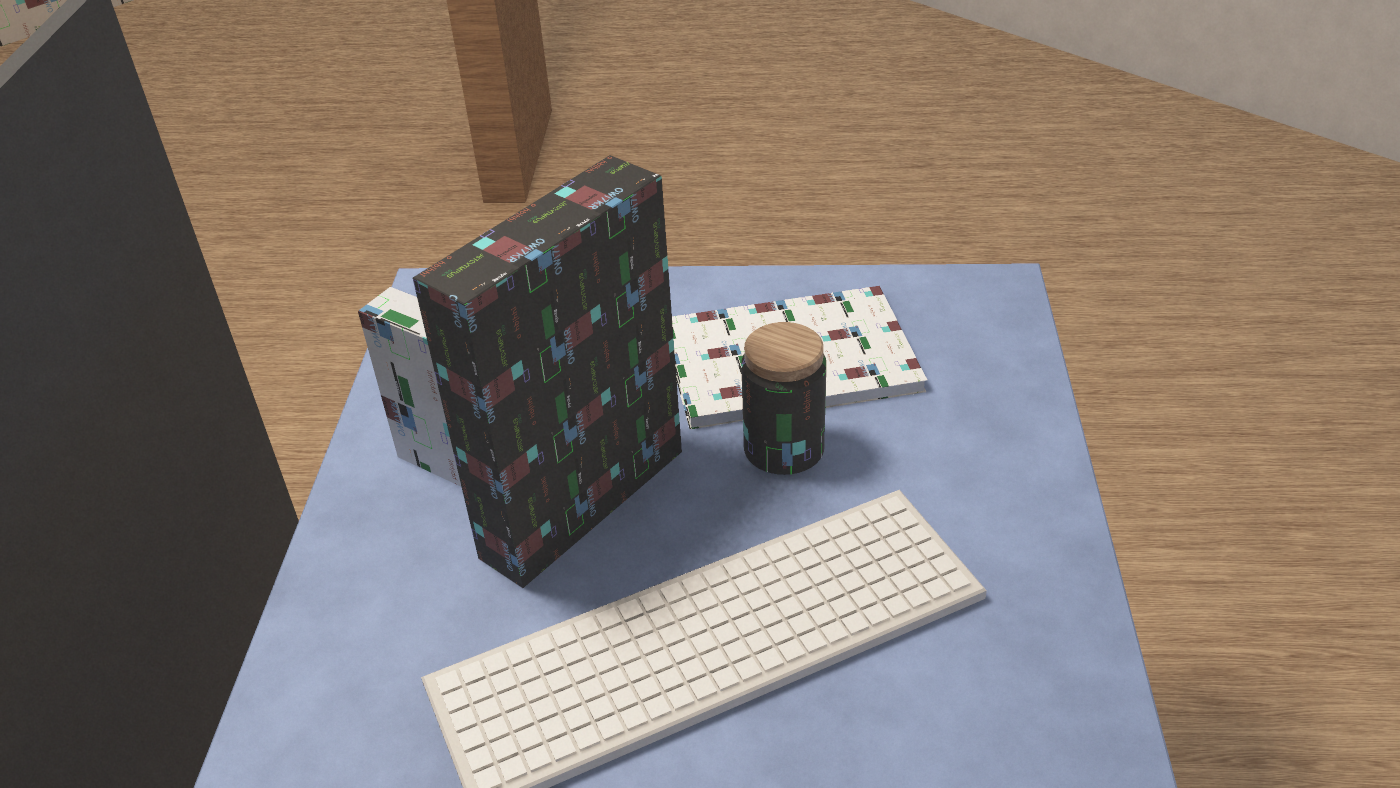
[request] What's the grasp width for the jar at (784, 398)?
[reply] I'd say 2.8 inches.
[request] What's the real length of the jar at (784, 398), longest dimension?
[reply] 5.4 inches.
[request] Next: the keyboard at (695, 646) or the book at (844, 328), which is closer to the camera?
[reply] I'd say the keyboard.
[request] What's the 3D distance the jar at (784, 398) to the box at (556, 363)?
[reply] Approximately 8.4 inches.
